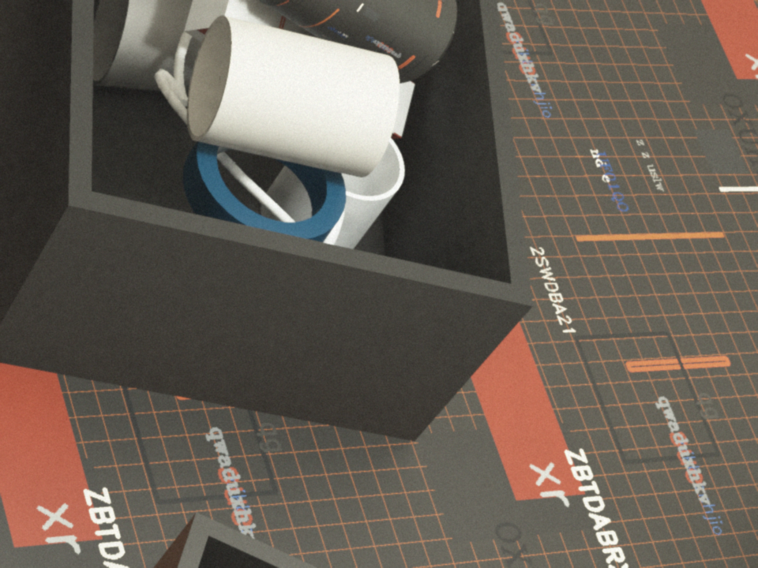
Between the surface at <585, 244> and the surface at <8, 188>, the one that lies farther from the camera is the surface at <585, 244>.
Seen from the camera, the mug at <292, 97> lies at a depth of 1.44 meters.
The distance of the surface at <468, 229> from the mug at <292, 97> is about 0.17 meters.
